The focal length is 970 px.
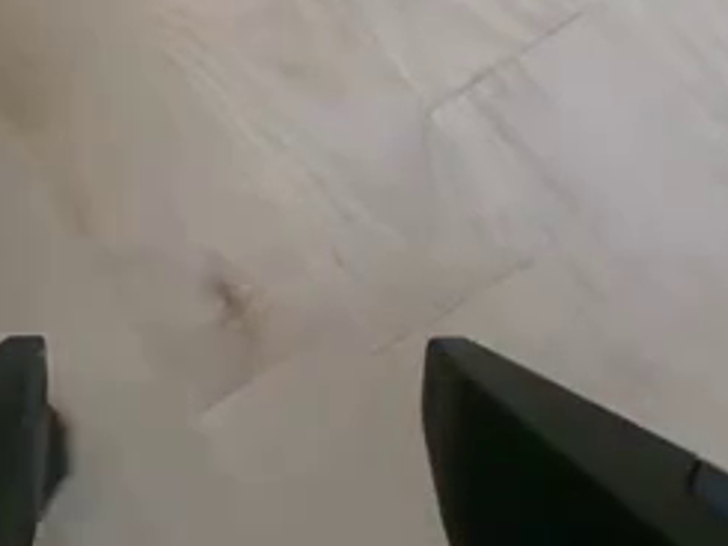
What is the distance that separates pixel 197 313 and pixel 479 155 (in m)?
0.081

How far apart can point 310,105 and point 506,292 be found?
0.220 feet

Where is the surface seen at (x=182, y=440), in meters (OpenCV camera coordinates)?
(-0.047, 0.044, 0.250)

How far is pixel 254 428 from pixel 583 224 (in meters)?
0.095

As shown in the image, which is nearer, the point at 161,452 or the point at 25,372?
the point at 25,372

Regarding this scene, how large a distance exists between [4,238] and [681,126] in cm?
17.4

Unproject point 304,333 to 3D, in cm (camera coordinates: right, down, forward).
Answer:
(-1.6, 1.5, 24.9)

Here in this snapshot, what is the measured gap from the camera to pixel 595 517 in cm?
7.9

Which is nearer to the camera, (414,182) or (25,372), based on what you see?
(25,372)

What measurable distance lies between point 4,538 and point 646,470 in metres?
0.053

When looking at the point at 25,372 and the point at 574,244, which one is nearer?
the point at 25,372

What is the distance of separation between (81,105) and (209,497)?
110mm

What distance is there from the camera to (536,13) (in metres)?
0.250

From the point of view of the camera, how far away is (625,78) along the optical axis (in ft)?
0.817

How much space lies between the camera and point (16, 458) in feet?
0.282

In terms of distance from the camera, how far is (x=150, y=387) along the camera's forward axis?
25.0cm

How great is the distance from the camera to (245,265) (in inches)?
9.86

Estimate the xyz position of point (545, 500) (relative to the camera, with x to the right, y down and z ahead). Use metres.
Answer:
(0.014, 0.019, 0.086)

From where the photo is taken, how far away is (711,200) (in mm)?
248

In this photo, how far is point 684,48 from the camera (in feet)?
0.817

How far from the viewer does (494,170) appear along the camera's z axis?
0.249 m
